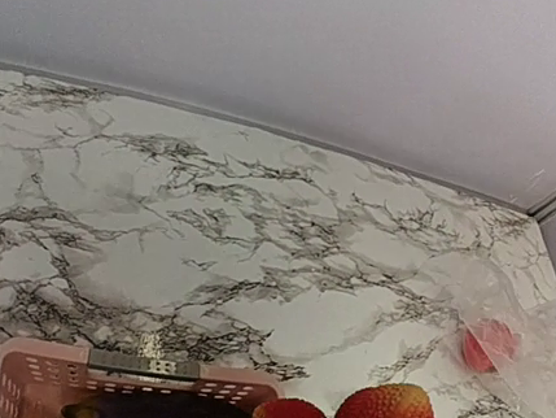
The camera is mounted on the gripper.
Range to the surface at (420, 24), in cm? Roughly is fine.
48 cm
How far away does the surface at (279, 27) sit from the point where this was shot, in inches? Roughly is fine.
19 in
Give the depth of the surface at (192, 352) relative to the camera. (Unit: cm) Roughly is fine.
38 cm
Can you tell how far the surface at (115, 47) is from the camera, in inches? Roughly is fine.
19 in
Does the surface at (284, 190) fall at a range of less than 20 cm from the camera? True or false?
false
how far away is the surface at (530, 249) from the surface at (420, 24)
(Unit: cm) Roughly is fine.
48 cm
